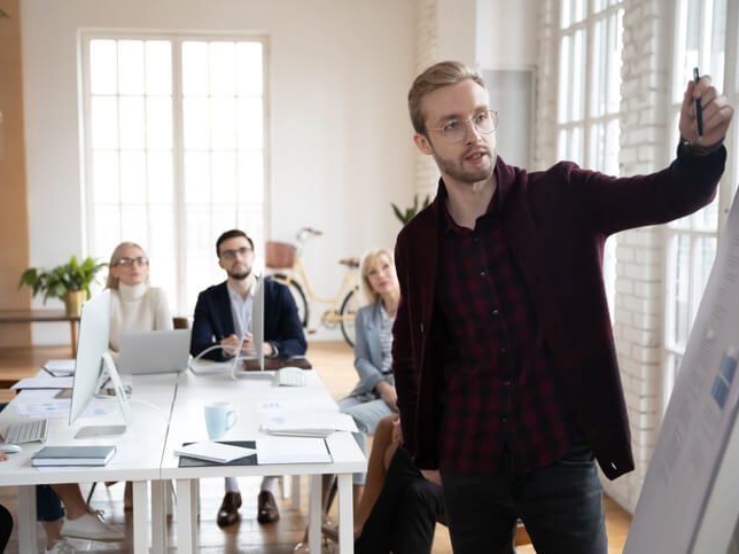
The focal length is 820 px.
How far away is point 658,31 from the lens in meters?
3.43

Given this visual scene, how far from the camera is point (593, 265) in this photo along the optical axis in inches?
62.9

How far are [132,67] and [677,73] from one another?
232 inches

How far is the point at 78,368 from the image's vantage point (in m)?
2.31

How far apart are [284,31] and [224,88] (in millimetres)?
806

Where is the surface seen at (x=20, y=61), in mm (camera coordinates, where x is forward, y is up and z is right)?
(7594, 1987, -3218)

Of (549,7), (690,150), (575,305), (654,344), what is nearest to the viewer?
(690,150)

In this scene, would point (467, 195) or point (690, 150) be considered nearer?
point (690, 150)

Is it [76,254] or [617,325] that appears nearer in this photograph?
[617,325]

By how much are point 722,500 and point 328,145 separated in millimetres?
7309

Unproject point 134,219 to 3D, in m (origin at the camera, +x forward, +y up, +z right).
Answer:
(8.06, 0.56, -2.30)

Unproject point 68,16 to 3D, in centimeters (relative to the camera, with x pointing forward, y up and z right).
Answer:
(764, 242, -279)

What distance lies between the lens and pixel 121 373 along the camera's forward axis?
3.45 metres

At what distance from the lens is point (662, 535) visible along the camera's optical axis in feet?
3.82

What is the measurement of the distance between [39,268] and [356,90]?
348cm

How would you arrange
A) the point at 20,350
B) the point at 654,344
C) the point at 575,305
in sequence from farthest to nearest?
the point at 20,350 → the point at 654,344 → the point at 575,305

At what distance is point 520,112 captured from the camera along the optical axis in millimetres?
5314

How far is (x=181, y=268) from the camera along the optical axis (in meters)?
8.15

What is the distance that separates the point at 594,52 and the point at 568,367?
3.13 m

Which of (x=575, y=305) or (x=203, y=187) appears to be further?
(x=203, y=187)

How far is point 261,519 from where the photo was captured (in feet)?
11.7

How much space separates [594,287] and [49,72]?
7.24 m

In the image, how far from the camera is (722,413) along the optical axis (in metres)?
1.00
